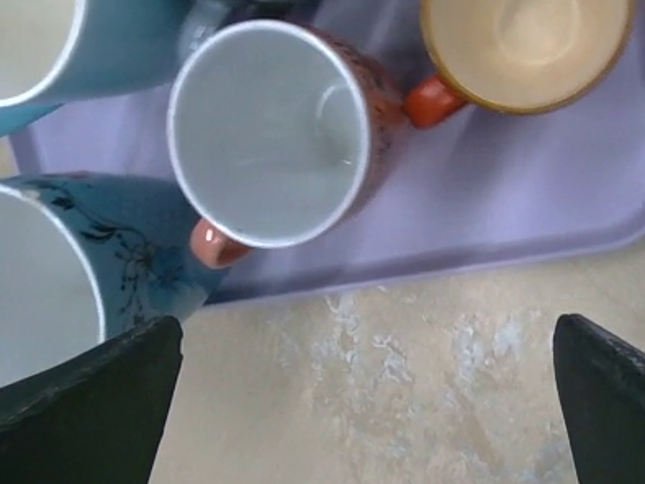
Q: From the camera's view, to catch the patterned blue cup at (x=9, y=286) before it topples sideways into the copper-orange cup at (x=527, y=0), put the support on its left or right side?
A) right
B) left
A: A
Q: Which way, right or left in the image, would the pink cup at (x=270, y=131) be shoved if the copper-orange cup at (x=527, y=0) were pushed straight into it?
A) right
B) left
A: B
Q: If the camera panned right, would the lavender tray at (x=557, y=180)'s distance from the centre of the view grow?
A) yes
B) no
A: B
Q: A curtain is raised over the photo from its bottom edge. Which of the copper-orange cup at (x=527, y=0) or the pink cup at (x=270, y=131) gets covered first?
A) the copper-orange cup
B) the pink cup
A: B
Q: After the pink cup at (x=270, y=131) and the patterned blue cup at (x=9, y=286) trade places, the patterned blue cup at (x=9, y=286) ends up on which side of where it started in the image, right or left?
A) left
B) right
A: B
